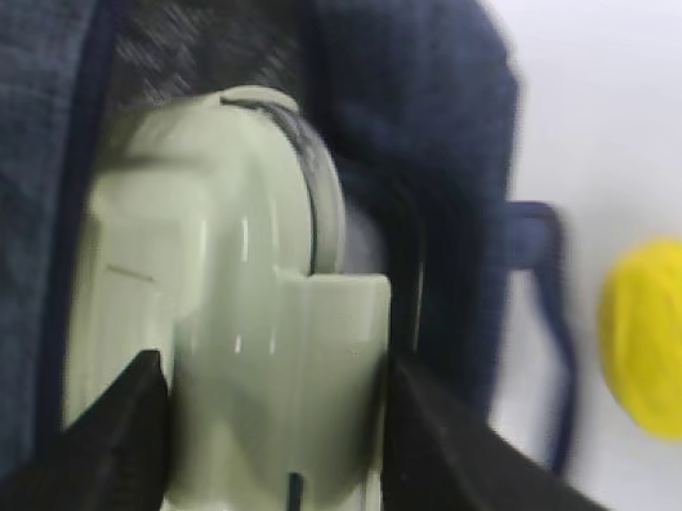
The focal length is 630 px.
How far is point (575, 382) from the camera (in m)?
0.27
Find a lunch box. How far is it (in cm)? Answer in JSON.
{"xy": [252, 336], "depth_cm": 10.2}
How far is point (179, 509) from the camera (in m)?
0.11
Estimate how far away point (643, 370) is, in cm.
22.0
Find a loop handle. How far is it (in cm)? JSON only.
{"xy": [553, 336], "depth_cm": 27.7}
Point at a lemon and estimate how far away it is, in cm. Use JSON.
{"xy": [650, 341], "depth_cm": 21.8}
